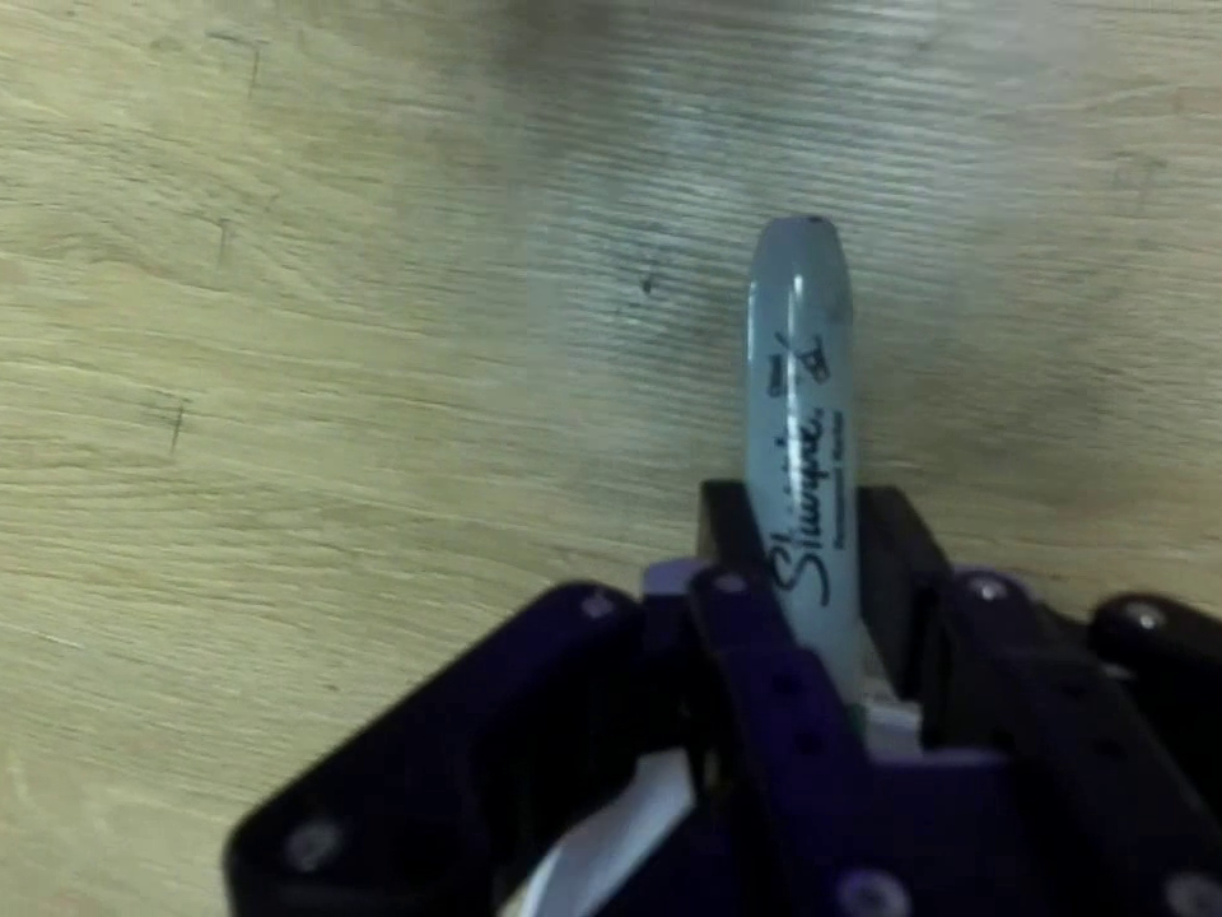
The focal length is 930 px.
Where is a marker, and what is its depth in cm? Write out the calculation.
Position in the image: (800, 368)
Edges: (745, 465), (852, 459)
Size in pixels = sqrt((852 - 745)^2 + (465 - 459)^2) = 107 px
Real size ≈ 1.9 cm
Distance from the camera = focal length * real size / size in pixels = 930 * 1.9 / 107 = 16.5 cm
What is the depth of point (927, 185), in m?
0.27
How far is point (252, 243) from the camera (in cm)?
30.3
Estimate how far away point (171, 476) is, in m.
0.31
